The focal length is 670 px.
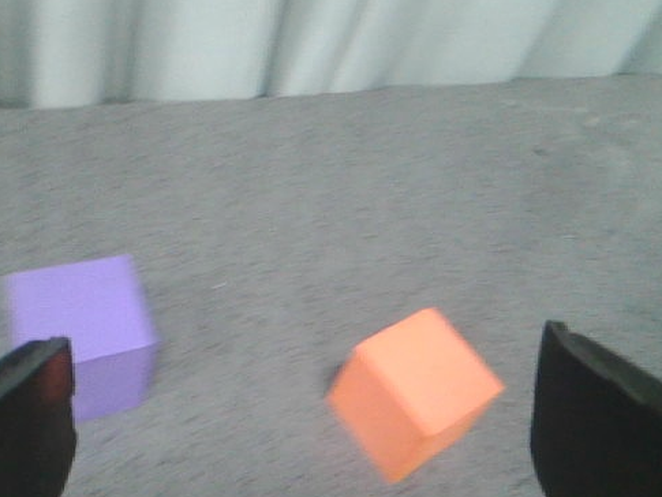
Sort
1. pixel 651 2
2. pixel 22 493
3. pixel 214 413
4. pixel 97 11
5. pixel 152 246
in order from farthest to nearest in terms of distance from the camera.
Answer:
1. pixel 651 2
2. pixel 97 11
3. pixel 152 246
4. pixel 214 413
5. pixel 22 493

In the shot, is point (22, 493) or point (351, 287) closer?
point (22, 493)

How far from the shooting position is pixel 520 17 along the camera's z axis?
689 millimetres

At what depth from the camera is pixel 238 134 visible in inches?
22.07

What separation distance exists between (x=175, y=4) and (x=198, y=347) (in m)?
0.281

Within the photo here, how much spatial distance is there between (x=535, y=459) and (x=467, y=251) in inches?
17.45

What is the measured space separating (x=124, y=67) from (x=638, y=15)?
57.1 centimetres

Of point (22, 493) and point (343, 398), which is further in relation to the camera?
point (343, 398)

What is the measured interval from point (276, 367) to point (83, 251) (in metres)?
0.148

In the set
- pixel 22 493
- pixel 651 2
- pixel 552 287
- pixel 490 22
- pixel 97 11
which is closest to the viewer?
pixel 22 493

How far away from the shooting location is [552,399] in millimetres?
99

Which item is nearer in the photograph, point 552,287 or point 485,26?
point 552,287

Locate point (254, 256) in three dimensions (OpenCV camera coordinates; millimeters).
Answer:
(-54, 5, 474)

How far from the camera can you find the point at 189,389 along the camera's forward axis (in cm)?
39.0

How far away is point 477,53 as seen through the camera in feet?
2.312

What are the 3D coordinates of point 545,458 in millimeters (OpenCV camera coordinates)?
(31, 30, 100)

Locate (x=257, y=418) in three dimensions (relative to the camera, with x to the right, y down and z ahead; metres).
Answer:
(-0.043, 0.098, 0.391)

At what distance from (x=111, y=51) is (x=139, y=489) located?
0.352m

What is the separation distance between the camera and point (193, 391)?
391 millimetres

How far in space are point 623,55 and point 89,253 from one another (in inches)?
26.61

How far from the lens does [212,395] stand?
39.3 centimetres

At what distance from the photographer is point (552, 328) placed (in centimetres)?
10.1

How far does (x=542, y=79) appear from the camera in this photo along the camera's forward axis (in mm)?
769
